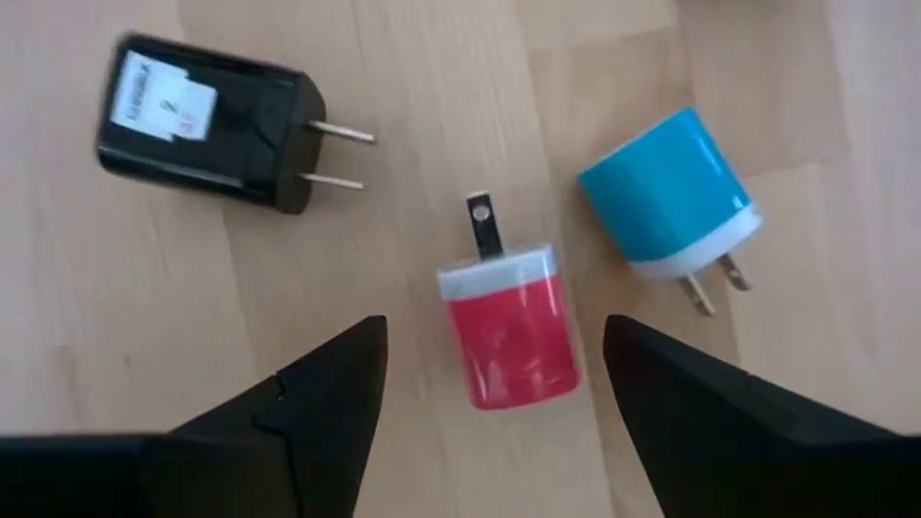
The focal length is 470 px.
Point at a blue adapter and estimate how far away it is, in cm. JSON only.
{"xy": [669, 194], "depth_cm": 11.0}
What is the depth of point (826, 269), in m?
0.143
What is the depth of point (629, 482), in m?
0.139
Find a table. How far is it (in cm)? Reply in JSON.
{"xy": [173, 274], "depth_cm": 12.7}
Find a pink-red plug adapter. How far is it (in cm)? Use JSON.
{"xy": [508, 324], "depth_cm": 10.7}
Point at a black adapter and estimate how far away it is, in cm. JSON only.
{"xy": [207, 123], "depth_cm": 9.6}
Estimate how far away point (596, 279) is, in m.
0.137
